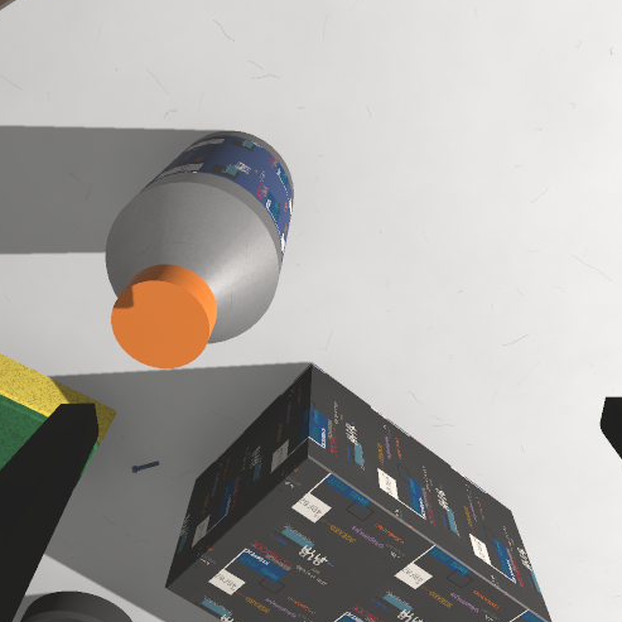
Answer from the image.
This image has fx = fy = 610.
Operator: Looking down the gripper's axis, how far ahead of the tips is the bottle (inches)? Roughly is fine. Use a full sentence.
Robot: The approach depth from the fingertips to the bottle is about 3 inches.
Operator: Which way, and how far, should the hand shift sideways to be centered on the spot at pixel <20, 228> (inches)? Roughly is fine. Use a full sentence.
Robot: Taken left-right from the claw, the spot at pixel <20, 228> is located 6 inches to the left.
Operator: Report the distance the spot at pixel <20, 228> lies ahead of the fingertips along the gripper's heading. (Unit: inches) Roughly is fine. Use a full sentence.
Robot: The forward offset of the spot at pixel <20, 228> from the gripper's fingertips along the gripper's pointing direction is 9 inches.
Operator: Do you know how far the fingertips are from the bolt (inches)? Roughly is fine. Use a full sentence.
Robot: The gap between the jaw tips and the bolt is about 12 inches.
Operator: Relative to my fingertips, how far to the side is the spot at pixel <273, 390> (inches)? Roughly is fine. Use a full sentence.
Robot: For the fingers to line up with the spot at pixel <273, 390>, the hand should shift 1 inch to the left.
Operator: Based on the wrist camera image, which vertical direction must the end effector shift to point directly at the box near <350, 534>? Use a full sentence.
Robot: In the wrist camera image, pointing straight at the box near <350, 534> requires the gripper to move down.
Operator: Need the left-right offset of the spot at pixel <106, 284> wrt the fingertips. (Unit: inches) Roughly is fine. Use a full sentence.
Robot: Measured sideways from the fingers, the position of the spot at pixel <106, 284> is 5 inches to the left.
